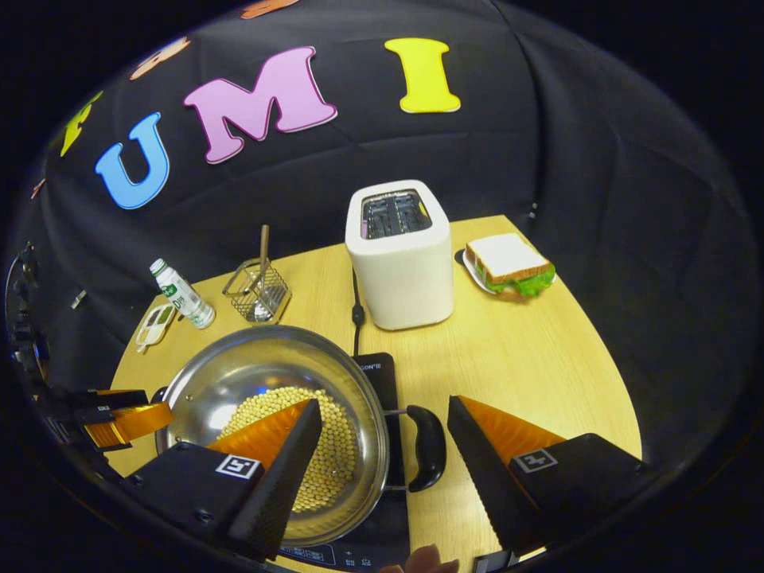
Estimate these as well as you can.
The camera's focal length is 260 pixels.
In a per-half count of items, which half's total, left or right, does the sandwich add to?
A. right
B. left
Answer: A
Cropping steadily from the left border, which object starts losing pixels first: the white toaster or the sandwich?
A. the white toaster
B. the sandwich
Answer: A
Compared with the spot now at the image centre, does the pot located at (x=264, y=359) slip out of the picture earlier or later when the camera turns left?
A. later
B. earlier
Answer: A
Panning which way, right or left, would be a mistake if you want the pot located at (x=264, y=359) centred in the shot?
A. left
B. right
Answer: B
